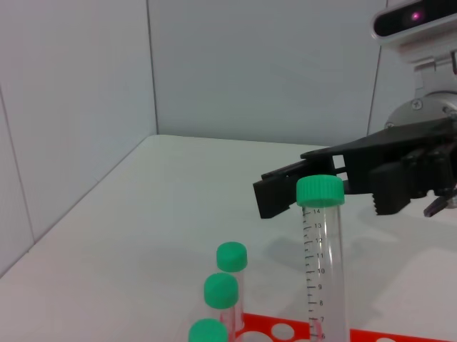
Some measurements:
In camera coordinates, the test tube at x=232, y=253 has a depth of 28.7 cm.
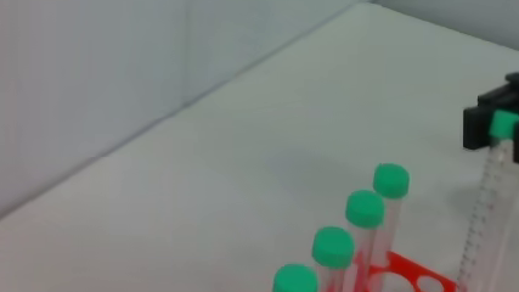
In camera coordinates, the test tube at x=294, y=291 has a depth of 34.4 cm.
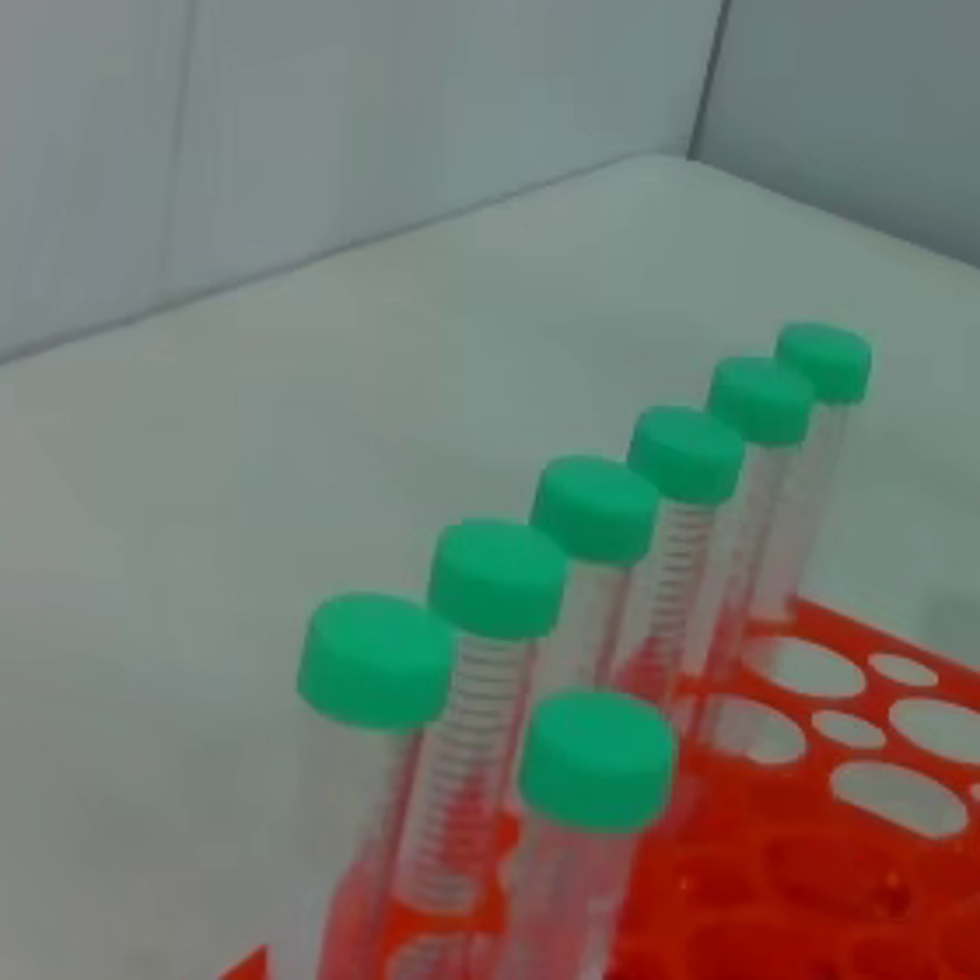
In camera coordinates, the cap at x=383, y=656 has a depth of 29.5 cm.
